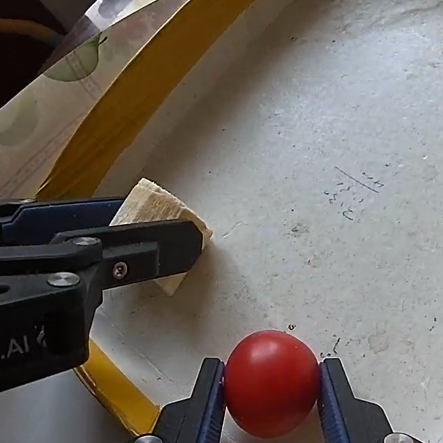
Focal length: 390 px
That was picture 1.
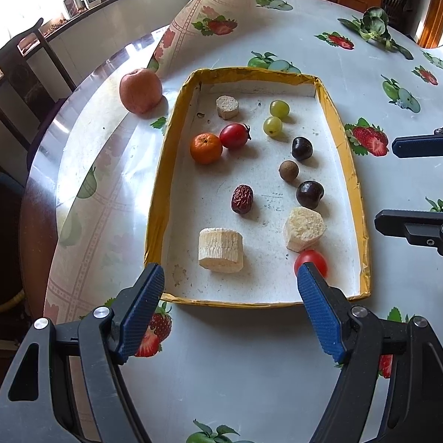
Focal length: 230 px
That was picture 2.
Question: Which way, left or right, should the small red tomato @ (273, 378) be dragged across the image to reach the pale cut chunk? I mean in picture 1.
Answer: left

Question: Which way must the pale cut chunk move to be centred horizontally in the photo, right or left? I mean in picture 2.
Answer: left

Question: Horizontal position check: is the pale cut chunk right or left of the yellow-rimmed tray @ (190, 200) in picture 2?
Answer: right

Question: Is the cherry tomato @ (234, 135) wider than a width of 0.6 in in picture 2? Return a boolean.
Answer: true

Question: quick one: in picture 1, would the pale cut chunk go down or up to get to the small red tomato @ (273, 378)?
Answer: down

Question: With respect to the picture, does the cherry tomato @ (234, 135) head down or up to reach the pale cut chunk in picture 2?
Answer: down

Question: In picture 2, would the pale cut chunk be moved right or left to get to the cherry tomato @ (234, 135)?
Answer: left

